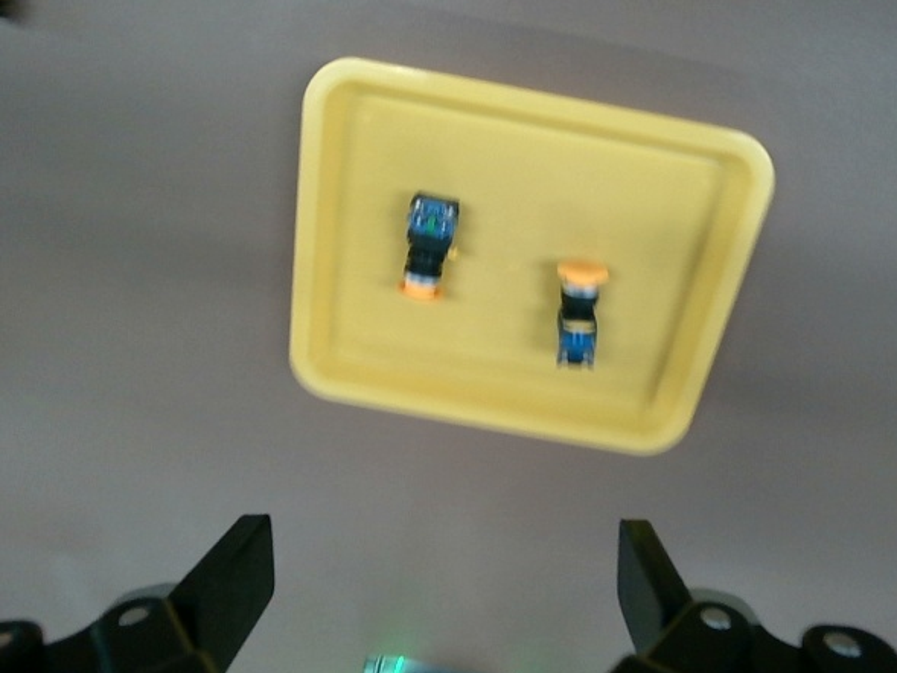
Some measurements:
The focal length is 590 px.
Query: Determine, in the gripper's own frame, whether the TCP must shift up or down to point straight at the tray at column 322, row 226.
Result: up
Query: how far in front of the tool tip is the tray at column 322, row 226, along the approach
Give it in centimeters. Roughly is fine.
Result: 30 cm
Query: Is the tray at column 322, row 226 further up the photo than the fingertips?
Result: yes
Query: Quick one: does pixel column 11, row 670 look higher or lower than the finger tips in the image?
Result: lower
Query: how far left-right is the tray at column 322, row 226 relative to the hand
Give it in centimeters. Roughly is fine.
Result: left 12 cm
